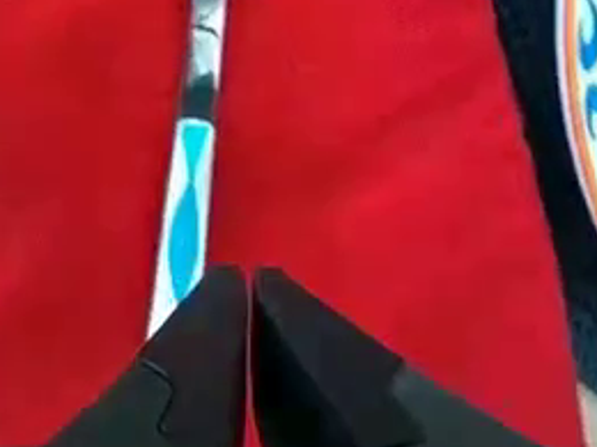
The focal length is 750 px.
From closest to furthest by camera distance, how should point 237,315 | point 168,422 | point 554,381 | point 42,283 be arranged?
point 168,422
point 237,315
point 42,283
point 554,381

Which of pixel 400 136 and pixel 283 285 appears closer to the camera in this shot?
pixel 283 285

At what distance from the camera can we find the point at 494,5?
0.505 feet

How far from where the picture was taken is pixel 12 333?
0.134 metres

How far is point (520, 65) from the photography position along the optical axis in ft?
0.514

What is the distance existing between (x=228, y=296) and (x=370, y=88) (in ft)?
0.215

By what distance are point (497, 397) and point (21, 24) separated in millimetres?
126

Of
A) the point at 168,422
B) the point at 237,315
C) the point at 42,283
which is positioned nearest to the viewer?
the point at 168,422

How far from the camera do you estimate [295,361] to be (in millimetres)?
79

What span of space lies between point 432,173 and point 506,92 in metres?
0.022

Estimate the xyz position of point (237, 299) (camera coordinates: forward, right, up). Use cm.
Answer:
(9.4, -0.8, -0.9)

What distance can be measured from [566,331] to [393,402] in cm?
11.6

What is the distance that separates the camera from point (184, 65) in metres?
0.133

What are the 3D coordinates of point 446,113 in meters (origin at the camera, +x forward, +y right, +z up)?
(0.151, 0.028, 0.022)

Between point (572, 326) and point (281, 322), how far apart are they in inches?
4.49

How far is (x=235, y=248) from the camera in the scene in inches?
5.71

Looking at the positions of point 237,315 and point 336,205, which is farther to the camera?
point 336,205

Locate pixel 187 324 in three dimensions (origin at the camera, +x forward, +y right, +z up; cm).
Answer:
(8.3, -1.3, -1.1)

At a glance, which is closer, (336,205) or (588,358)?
(336,205)

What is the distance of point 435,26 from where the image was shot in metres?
0.146

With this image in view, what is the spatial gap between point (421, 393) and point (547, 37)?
0.107 m

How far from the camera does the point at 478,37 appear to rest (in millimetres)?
151

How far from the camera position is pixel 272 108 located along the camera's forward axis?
14.1 cm
